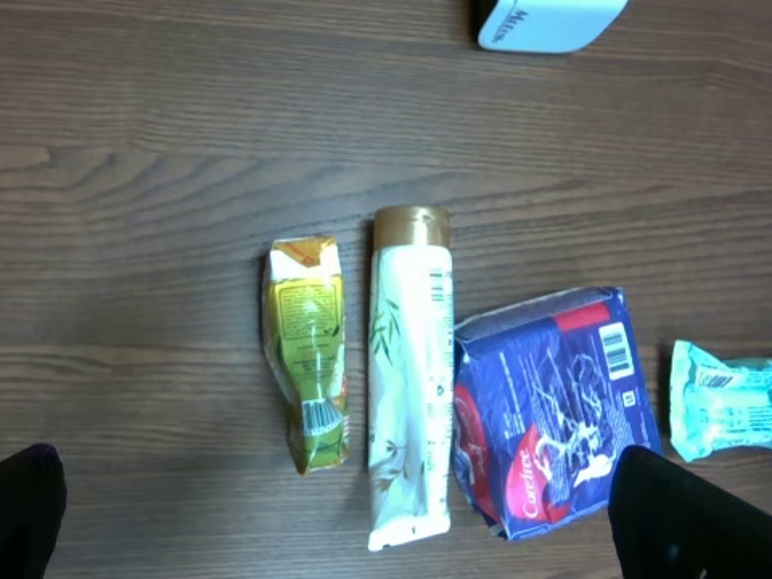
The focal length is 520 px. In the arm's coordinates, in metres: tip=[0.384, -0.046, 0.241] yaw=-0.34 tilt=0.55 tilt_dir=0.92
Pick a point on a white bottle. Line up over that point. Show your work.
White bottle: at (410, 295)
Going straight down, the gripper lands at: (256, 369)
Gap right in the picture: about 0.088 m
Gap up in the picture: about 0.046 m
Picture right, in the arm's axes = (cos(yaw), sin(yaw)) = (cos(-0.34), sin(-0.34)) = (0.943, -0.333)
Picture up, in the arm's axes = (-sin(yaw), cos(yaw)) = (0.333, 0.943)
Move = gap right * picture right + gap up * picture up = 0.088 * (0.943, -0.333) + 0.046 * (0.333, 0.943) = (0.098, 0.014) m
New position = tip + move = (0.384, -0.046) + (0.098, 0.014) = (0.482, -0.032) m
Length of the move = sqrt(0.098^2 + 0.014^2) = 0.099 m
Lined up before the move (within 0.02 m)? 0.099 >= 0.02, so no
